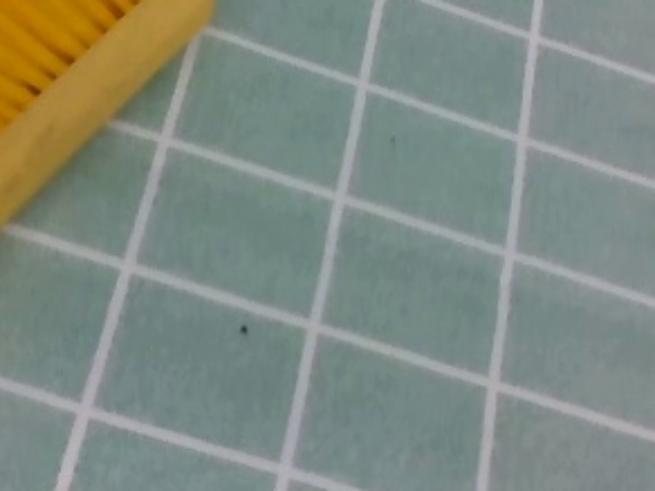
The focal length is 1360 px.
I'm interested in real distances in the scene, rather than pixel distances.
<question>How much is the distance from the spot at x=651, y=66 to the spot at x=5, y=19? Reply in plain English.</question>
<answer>Around 19.2 centimetres, point to point.</answer>
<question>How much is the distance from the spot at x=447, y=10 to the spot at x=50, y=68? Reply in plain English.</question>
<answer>Around 12.6 centimetres, point to point.</answer>
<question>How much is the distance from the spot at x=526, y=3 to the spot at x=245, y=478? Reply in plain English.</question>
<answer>Around 17.8 centimetres, point to point.</answer>
